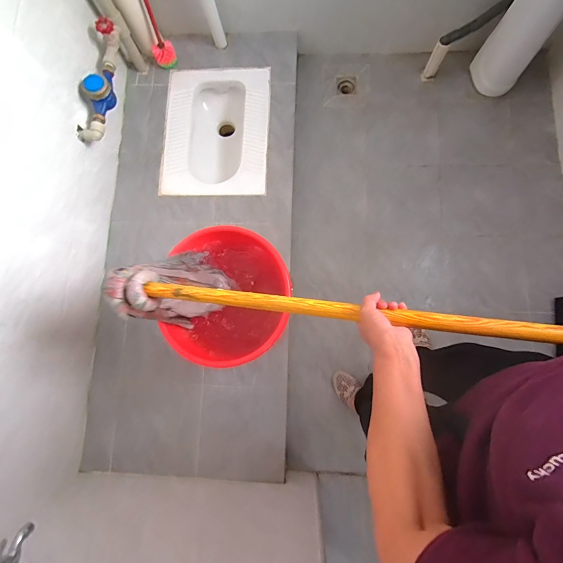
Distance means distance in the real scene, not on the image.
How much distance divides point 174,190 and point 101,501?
1.085m

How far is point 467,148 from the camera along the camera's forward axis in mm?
1414

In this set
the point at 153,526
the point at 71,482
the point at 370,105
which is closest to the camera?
the point at 153,526

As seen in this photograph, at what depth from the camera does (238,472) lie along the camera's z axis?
1067 millimetres

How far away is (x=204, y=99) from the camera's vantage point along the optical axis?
4.582ft

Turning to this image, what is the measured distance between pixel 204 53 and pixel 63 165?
0.791m

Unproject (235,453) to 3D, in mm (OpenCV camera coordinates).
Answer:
(-159, 590, 1083)

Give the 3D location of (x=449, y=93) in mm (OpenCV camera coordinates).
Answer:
(779, -873, 1464)

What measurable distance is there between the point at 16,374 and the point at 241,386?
2.257ft

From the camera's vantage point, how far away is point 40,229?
36.68 inches

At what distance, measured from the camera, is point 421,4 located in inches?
51.06

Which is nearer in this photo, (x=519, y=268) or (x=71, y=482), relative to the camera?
(x=71, y=482)

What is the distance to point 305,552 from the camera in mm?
740

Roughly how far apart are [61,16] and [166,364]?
1.200m

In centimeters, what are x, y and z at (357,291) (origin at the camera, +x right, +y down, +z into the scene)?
(31.4, 4.0, 130.5)

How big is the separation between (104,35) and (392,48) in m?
1.213

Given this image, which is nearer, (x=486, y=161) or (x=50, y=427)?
(x=50, y=427)

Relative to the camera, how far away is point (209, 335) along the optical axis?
90.4cm

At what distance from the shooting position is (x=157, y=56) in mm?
1334

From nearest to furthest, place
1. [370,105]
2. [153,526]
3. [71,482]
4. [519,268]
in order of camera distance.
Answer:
[153,526]
[71,482]
[519,268]
[370,105]

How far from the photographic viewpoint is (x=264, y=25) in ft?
4.415

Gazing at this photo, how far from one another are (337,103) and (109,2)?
0.956 metres

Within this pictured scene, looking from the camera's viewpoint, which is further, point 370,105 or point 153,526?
point 370,105
